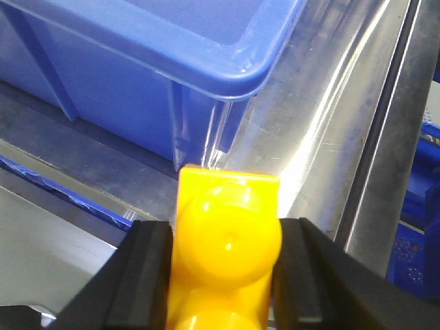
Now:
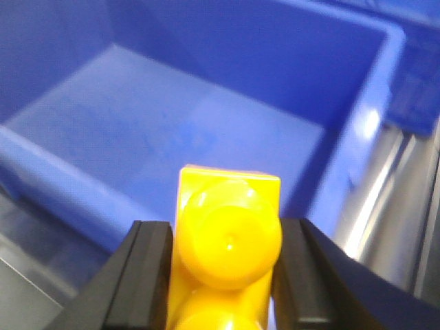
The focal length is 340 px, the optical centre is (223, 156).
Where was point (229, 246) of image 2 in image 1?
moved
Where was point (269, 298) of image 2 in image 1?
moved
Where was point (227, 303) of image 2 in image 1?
moved
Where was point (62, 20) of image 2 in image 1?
out of view
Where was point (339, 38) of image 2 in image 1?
out of view
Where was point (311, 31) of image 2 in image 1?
out of view
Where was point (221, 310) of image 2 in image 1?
moved
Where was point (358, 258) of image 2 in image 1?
[333, 106]
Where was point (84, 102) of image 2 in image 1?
out of view
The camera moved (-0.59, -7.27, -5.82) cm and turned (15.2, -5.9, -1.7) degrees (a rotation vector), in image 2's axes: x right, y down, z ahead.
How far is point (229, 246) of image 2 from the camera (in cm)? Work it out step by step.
In image 1: it moved, so can't triangulate
Depth ≈ 10.0 cm
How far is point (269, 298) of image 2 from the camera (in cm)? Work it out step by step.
In image 1: it moved, so can't triangulate
Depth ≈ 10.5 cm
